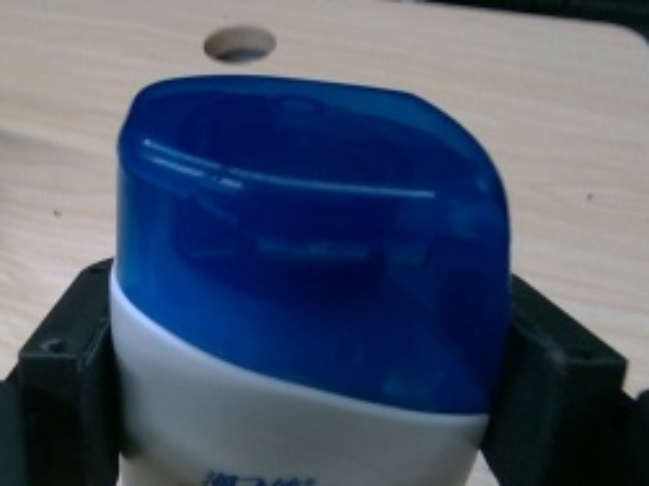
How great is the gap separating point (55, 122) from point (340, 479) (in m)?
0.312

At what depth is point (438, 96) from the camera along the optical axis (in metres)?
0.342

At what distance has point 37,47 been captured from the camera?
1.215 ft

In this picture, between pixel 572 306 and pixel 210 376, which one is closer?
pixel 210 376

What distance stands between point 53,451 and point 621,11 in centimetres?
190.9

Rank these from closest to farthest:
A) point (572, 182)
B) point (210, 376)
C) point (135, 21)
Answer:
point (210, 376) → point (572, 182) → point (135, 21)

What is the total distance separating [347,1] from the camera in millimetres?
413

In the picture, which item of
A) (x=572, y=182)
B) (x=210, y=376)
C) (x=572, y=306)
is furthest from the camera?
(x=572, y=182)

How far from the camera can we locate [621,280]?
26.0 centimetres

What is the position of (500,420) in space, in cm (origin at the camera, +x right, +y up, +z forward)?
(2.5, -2.5, 8.4)

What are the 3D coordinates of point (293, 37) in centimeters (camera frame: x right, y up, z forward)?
(-2.2, 13.8, 38.1)

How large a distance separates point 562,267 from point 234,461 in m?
0.224

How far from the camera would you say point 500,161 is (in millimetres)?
307

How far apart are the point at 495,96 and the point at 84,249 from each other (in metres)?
0.244

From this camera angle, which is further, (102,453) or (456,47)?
(456,47)

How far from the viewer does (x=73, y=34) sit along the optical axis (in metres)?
0.382

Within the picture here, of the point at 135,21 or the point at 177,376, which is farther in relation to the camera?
the point at 135,21

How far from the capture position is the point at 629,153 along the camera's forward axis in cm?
31.3

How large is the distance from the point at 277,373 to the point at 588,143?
29.6 centimetres

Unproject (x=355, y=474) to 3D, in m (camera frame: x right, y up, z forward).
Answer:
(0.004, -0.030, 0.074)

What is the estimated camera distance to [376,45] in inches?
14.80

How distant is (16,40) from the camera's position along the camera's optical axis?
37.6 cm
